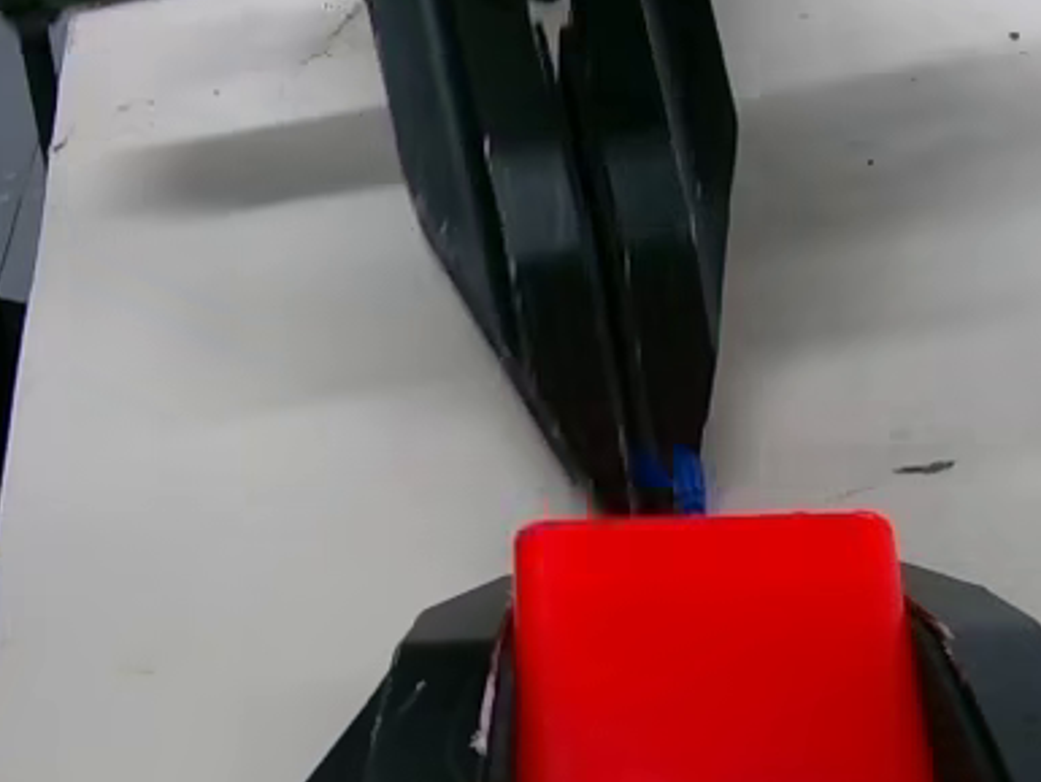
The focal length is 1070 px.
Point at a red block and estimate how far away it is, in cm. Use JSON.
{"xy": [707, 734], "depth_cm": 7.3}
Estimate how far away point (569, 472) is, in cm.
10.4
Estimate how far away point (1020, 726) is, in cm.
6.6
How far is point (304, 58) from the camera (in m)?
0.160
